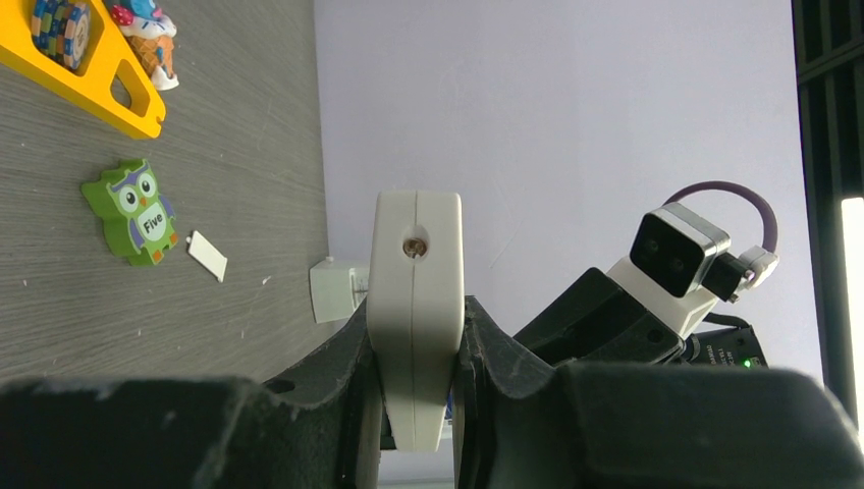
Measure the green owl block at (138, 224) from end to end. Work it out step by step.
Physical size ≈ 7.1 cm
Edge pixels: (111, 169), (157, 261)
Size in pixels = √((157 - 111)² + (261 - 169)²) = 103 px
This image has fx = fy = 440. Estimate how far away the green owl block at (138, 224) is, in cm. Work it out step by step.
Distance = focal length · physical size / size in pixels = 440 · 7.1 / 103 = 30.3 cm
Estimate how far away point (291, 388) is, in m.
0.071
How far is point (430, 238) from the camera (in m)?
0.095
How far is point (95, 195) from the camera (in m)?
0.286
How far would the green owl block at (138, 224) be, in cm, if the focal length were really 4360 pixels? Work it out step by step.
Distance = focal length · physical size / size in pixels = 4360 · 7.1 / 103 = 300.5 cm
